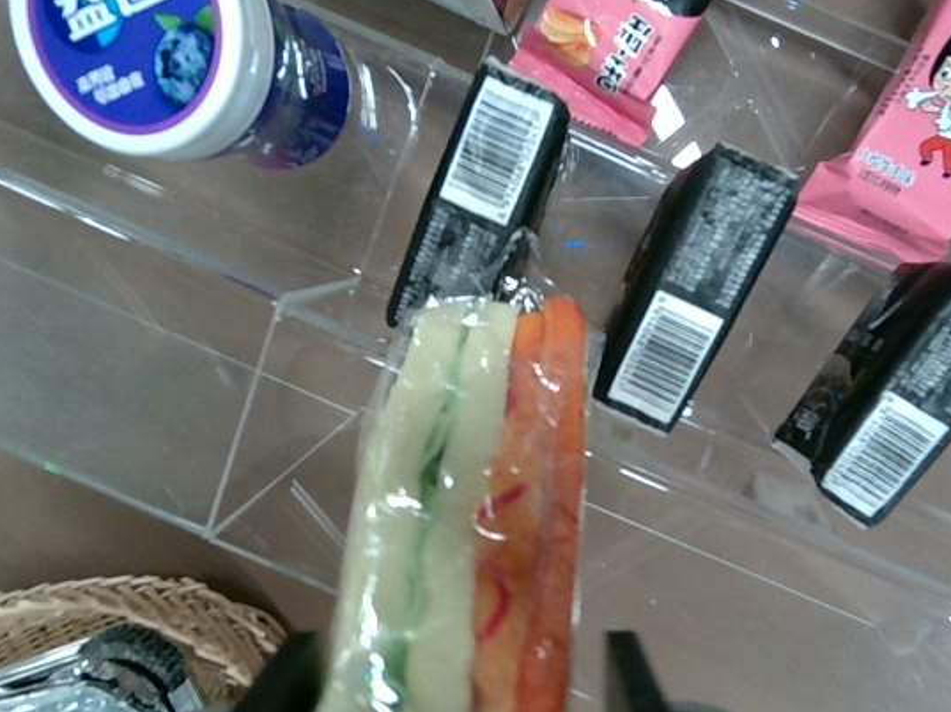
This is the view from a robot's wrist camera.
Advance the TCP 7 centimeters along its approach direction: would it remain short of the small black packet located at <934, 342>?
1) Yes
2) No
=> 2
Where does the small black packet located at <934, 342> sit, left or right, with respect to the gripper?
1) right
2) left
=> 1
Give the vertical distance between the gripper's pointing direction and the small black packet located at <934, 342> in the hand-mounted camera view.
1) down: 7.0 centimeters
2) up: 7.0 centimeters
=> 2
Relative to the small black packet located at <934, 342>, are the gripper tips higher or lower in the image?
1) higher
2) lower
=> 2
